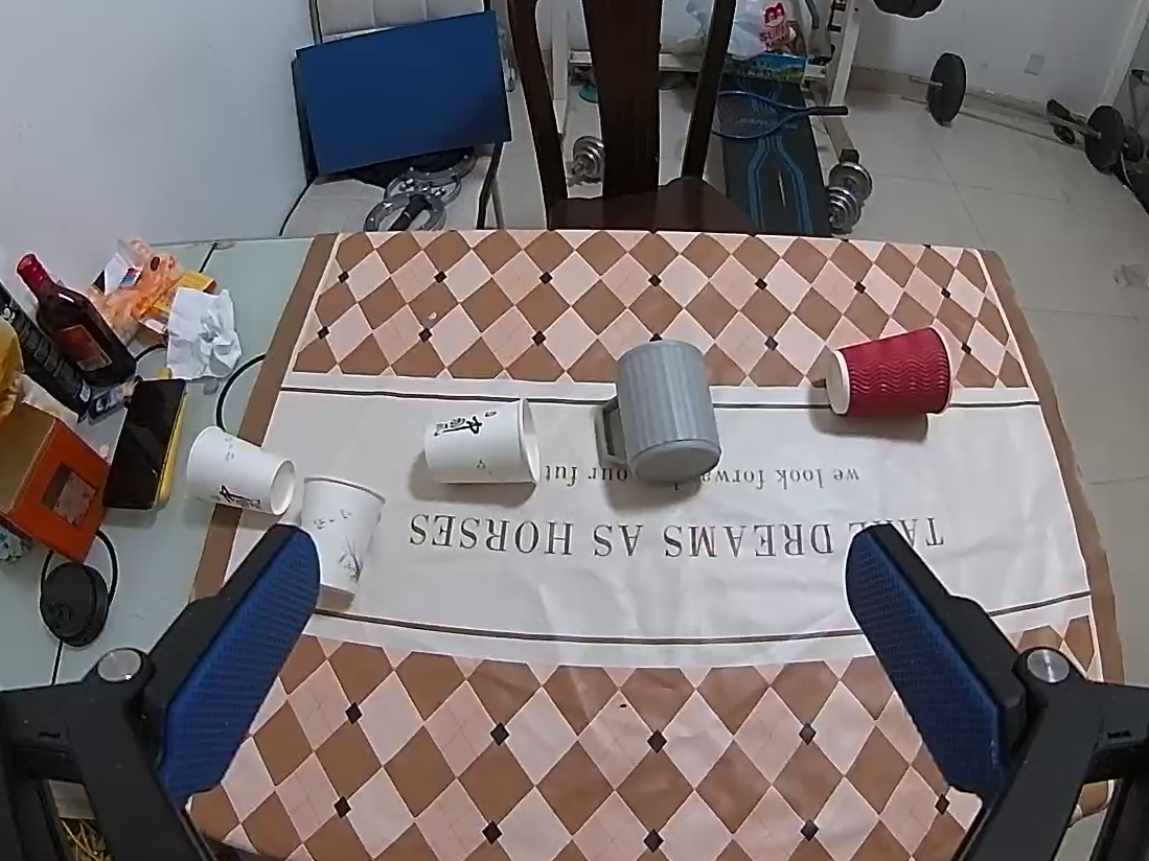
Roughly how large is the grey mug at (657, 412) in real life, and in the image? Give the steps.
Real size: about 11.6 cm
Endpoints: (653, 341), (661, 482)
Size in the image = sqrt((661 - 653)^2 + (482 - 341)^2) = 141 px
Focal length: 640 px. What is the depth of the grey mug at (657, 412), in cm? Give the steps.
Distance from the camera = focal length * real size / size in the image = 640 * 11.6 / 141 = 52.7 cm
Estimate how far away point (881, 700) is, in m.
0.41
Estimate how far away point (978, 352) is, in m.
0.61
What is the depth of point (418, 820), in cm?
36.5
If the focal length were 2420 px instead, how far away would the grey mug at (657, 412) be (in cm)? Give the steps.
Distance from the camera = focal length * real size / size in the image = 2420 * 11.6 / 141 = 199.1 cm
